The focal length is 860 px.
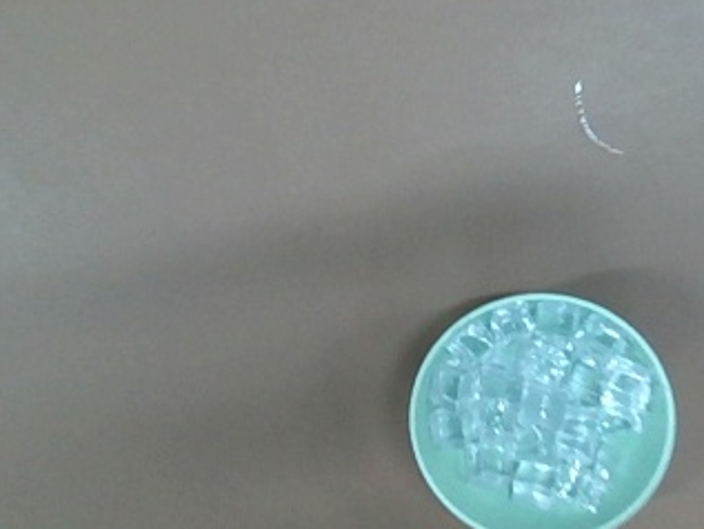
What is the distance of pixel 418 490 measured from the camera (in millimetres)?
495

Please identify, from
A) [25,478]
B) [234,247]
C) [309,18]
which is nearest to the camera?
[309,18]

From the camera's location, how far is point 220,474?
52.1cm

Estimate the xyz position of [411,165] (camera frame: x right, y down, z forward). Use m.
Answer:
(0.033, -0.053, 0.466)

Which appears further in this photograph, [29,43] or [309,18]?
[29,43]

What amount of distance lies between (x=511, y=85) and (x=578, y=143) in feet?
0.152

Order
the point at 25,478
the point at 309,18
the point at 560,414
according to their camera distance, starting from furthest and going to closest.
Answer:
the point at 25,478, the point at 309,18, the point at 560,414

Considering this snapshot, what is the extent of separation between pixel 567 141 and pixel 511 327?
0.104 metres

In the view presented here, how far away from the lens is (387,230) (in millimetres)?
475

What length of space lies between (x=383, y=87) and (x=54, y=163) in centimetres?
19.2

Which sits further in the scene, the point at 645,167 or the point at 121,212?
the point at 121,212

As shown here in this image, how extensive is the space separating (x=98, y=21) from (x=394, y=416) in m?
0.270

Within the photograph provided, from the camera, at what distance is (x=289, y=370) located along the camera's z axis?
501 mm

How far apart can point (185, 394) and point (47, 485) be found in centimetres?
10.8

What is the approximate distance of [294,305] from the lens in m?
0.494

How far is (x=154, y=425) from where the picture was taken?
52.5 cm

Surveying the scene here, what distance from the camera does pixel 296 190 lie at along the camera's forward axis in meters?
0.483

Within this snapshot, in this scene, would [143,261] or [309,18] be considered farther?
[143,261]

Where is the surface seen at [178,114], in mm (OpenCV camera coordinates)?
(-93, -82, 491)

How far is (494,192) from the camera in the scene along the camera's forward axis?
459mm

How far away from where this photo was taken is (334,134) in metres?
0.473

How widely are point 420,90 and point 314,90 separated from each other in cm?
5.8

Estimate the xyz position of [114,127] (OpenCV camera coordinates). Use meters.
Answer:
(-0.129, -0.075, 0.500)
